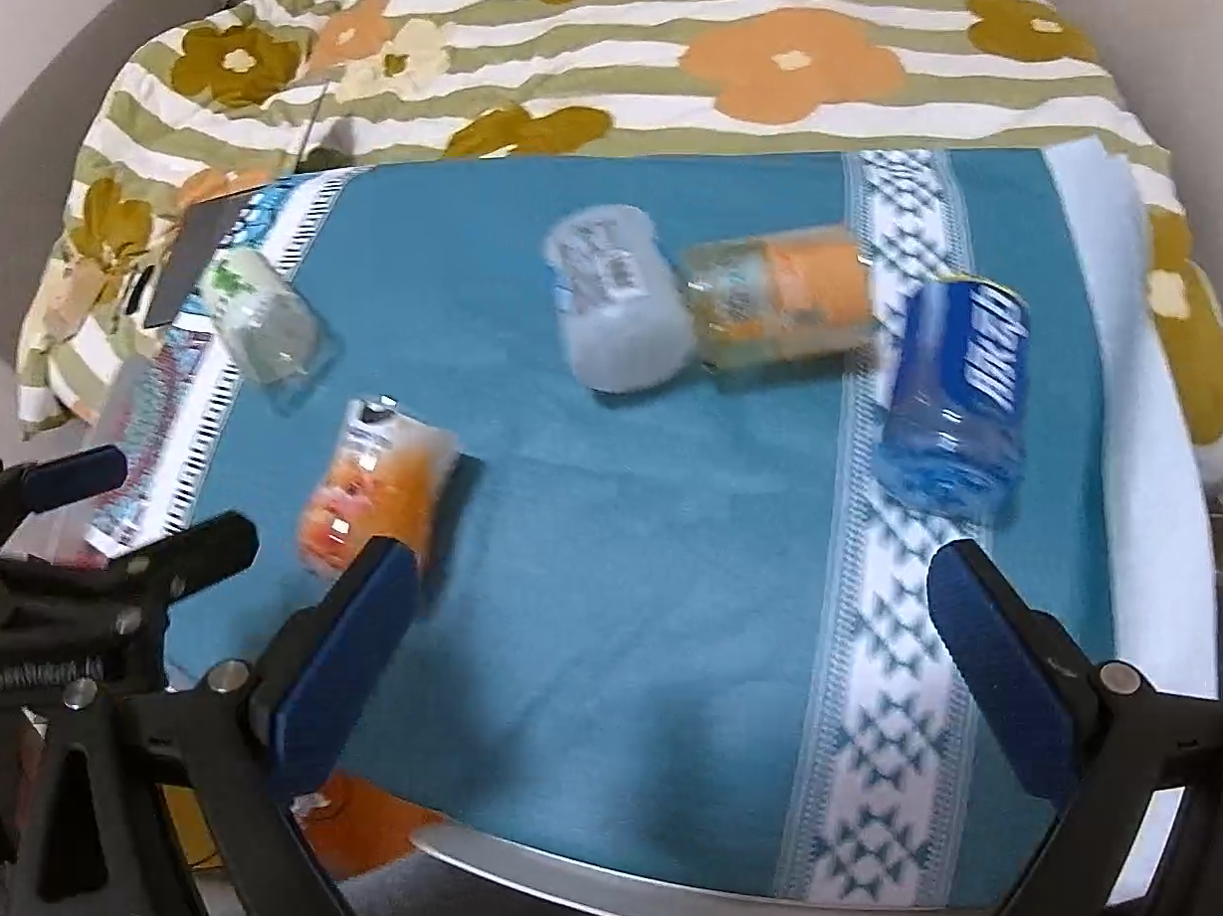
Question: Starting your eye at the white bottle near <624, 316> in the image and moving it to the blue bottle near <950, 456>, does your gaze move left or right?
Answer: right

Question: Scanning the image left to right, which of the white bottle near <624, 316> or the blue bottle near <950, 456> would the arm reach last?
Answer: the blue bottle

